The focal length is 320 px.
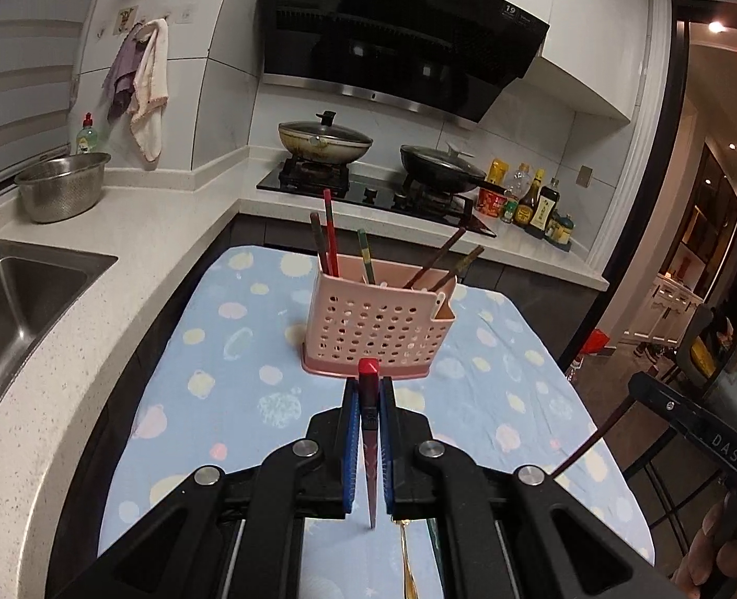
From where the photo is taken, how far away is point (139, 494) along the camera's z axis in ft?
0.661

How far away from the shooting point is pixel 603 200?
1023 millimetres

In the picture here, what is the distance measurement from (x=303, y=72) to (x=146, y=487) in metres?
1.279

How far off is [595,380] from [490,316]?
1.980m

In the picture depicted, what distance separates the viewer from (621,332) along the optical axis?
81.84 inches

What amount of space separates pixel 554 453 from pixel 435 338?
250mm

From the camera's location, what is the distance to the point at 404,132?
121.1 centimetres

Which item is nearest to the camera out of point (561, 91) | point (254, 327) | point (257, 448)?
point (257, 448)

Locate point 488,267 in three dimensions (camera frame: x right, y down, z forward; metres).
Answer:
(0.366, -0.097, 0.928)

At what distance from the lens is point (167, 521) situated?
0.044 metres

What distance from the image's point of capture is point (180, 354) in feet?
1.174

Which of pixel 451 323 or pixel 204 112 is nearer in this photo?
pixel 451 323

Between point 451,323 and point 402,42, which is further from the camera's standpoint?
point 402,42

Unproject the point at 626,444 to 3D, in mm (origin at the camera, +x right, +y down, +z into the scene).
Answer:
(1682, 938, 1422)

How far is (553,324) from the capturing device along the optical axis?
1.096 metres

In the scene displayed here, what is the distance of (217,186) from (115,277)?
501mm

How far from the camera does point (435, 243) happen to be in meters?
0.856

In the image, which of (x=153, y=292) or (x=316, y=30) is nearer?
(x=153, y=292)

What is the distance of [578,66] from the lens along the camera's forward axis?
28.19 inches

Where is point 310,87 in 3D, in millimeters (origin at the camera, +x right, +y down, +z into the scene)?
(-223, -821, 1035)

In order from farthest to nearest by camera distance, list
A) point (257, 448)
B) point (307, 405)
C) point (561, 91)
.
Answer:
1. point (561, 91)
2. point (307, 405)
3. point (257, 448)

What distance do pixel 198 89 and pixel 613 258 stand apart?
1494 millimetres

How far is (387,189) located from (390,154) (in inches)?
9.98
